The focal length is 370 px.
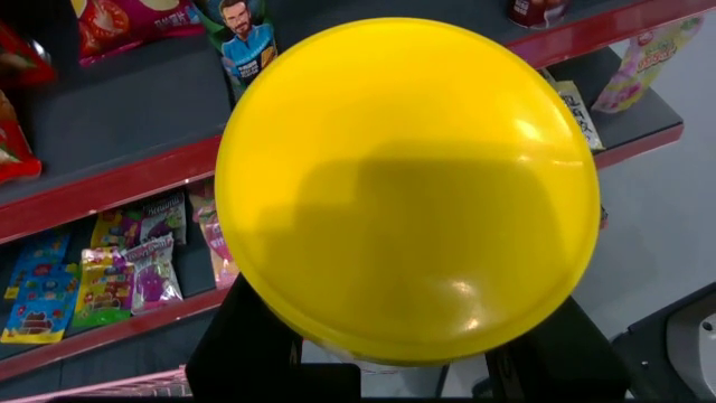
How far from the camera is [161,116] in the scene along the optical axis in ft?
1.248

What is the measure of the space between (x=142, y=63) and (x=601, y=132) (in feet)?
2.927

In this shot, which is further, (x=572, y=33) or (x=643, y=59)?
(x=643, y=59)

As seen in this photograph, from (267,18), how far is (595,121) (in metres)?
0.791

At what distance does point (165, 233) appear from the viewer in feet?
2.520

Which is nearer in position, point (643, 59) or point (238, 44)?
point (238, 44)

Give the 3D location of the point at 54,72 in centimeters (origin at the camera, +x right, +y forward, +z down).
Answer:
(-38.8, 44.8, -16.9)

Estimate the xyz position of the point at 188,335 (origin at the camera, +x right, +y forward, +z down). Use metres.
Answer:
(-0.517, 1.067, 0.381)

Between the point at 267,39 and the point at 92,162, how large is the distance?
21.7cm

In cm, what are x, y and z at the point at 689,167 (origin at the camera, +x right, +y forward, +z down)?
(105.9, 117.9, -12.8)

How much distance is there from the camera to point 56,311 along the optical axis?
0.715m

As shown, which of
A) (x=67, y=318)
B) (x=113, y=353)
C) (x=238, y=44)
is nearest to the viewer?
(x=238, y=44)

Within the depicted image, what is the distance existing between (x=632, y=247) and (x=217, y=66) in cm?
123.6

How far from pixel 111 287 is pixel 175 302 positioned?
0.475ft

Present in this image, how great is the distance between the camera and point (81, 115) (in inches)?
15.81

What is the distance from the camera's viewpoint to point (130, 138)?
372 millimetres

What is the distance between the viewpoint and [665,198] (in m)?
1.150

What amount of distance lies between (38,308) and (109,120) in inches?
22.92

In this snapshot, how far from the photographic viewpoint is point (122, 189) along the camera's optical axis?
368mm

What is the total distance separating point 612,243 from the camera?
1109 millimetres

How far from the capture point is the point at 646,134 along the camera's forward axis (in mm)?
811

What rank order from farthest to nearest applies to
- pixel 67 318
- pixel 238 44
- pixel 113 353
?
pixel 113 353 → pixel 67 318 → pixel 238 44

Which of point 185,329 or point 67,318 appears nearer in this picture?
point 67,318
